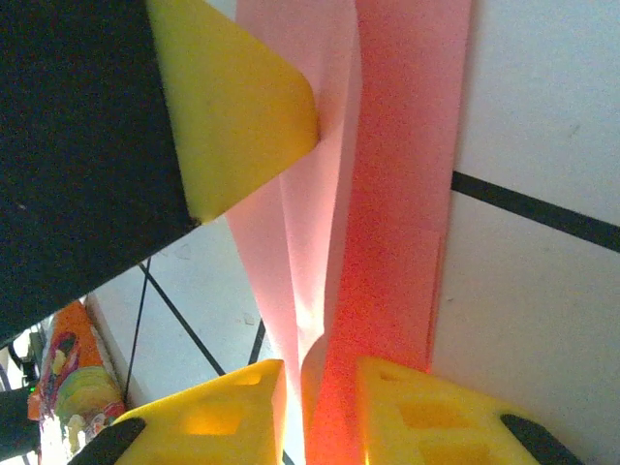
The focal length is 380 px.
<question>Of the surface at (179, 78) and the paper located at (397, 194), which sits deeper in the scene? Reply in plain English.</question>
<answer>That would be the paper located at (397, 194).</answer>
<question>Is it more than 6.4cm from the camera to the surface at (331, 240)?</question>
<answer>yep</answer>
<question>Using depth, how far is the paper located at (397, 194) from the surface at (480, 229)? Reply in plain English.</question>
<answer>Looks like 2cm.</answer>
